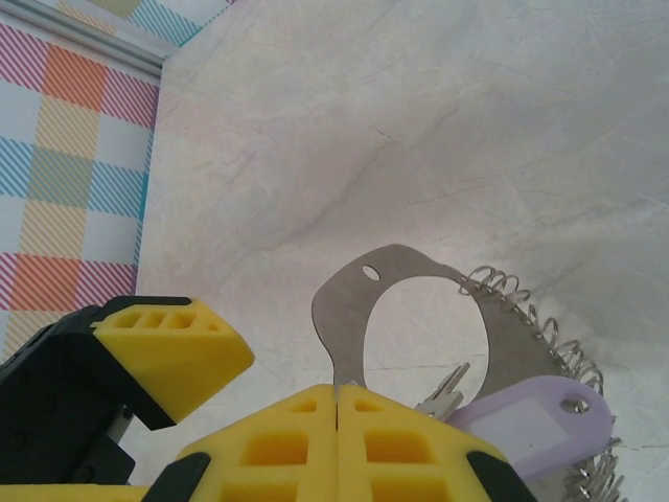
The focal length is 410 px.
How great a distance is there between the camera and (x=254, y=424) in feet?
0.240

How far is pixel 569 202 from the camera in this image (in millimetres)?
239

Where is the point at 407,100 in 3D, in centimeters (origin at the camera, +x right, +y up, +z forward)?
(6.3, 12.3, 33.3)

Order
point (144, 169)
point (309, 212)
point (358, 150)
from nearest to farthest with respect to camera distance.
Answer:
1. point (358, 150)
2. point (309, 212)
3. point (144, 169)

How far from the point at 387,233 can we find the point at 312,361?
0.137 m

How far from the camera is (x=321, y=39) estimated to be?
0.421 m

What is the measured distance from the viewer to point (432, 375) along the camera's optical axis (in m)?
0.287

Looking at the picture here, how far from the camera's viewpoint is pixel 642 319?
20.8 cm

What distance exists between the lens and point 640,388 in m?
0.205

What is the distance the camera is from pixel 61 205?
675 millimetres

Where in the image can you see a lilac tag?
(533, 418)

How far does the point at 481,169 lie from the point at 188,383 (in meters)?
0.225

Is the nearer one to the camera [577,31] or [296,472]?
[296,472]

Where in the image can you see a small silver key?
(444, 392)

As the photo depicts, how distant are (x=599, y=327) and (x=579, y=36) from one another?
0.569 ft

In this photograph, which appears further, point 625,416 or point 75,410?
point 625,416

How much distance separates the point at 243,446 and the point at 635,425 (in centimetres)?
22.4

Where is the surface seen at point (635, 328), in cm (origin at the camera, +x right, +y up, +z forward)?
(15.7, -3.9, 21.0)

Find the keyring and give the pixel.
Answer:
(345, 303)

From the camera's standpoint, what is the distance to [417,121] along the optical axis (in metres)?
0.323
